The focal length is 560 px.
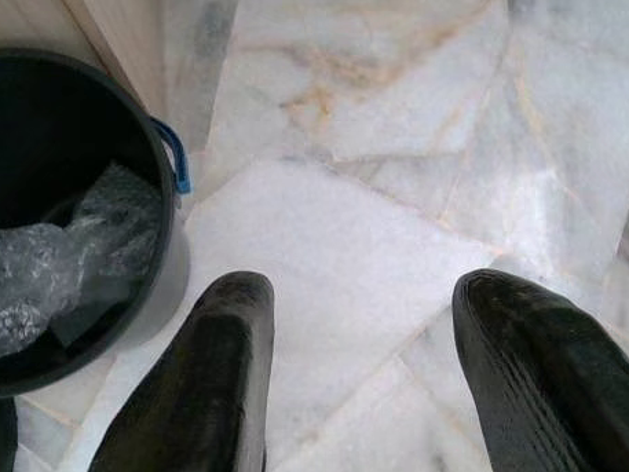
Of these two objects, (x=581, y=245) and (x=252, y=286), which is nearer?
(x=252, y=286)

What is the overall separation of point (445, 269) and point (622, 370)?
67.0cm

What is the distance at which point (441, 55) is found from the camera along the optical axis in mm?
768

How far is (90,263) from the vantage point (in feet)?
1.864

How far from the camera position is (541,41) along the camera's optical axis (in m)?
0.781

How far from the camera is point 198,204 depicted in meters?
0.718

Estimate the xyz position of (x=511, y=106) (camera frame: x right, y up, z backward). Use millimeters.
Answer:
(262, 173, -763)

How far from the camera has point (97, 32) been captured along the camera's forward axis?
472mm

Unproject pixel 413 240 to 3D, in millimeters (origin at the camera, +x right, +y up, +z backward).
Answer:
(126, -5, -725)

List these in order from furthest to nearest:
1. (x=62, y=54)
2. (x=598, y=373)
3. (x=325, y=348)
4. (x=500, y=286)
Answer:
(x=325, y=348)
(x=62, y=54)
(x=500, y=286)
(x=598, y=373)

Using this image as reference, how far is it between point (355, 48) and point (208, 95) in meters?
0.210

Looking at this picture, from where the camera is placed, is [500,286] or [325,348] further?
[325,348]

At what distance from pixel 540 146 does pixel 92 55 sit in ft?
1.854

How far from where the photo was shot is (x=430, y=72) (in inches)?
30.06

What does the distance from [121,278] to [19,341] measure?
0.120 meters

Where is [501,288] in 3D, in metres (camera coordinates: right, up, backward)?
(0.029, -0.008, -0.087)

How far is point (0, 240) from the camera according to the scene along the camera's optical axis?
570 millimetres

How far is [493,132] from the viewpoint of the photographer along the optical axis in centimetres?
75.5

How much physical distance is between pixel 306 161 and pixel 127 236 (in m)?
0.255

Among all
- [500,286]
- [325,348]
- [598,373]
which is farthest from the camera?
[325,348]

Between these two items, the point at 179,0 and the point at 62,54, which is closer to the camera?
the point at 62,54

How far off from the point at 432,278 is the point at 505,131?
223mm

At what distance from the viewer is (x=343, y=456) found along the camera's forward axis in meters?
0.671
